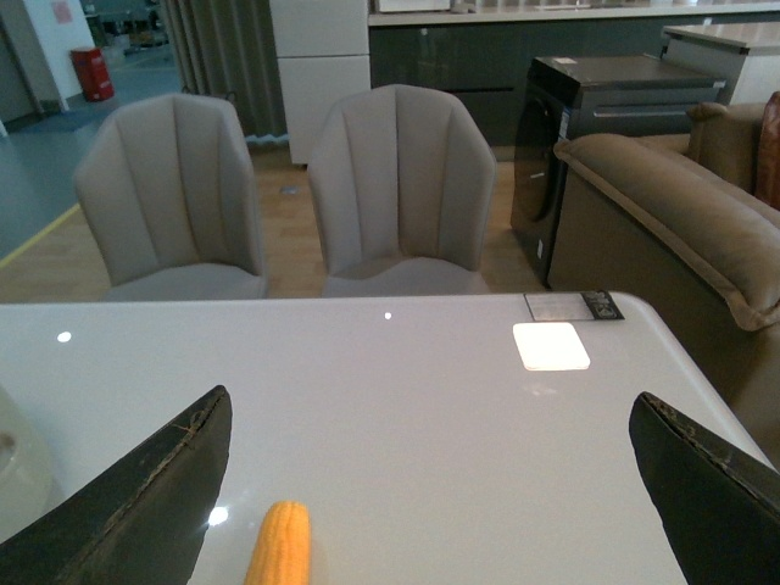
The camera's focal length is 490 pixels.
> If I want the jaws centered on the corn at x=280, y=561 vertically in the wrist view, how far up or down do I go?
11.2 inches down in the tool frame.
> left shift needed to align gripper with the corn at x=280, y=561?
Yes.
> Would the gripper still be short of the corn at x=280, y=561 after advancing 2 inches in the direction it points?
Yes.
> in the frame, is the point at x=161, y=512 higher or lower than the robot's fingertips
In the frame, the point at x=161, y=512 appears lower than the robot's fingertips.
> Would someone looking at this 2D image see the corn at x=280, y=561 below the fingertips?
Yes.
